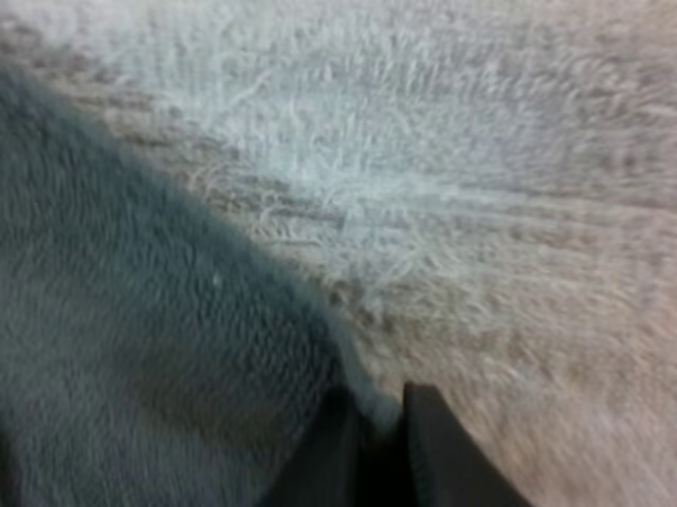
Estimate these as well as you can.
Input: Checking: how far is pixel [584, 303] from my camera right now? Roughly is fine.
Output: 5 in
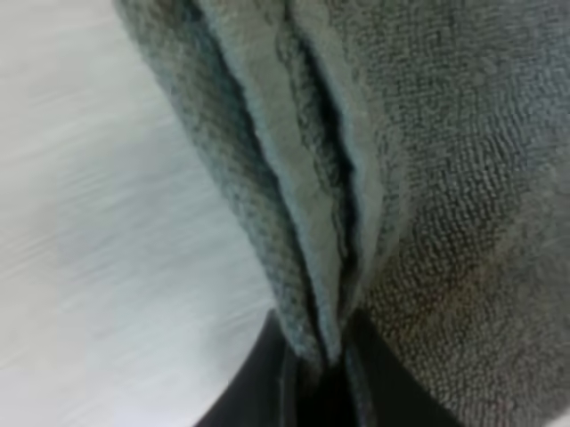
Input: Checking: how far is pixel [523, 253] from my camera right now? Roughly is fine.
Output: 5 in
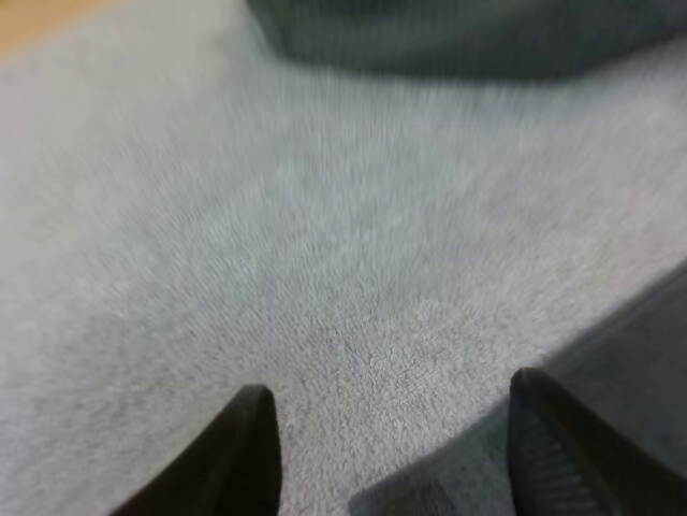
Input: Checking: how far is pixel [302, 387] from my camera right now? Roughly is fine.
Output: 11 in
